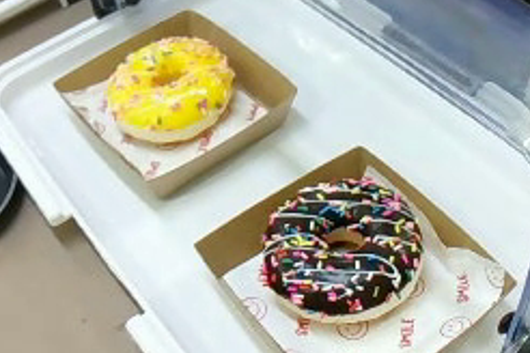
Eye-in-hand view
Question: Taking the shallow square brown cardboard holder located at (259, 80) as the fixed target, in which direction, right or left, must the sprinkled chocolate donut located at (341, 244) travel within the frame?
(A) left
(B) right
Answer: A

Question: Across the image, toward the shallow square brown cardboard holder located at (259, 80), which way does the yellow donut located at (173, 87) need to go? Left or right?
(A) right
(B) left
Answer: A

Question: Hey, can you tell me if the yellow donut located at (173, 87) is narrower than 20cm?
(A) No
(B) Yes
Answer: B

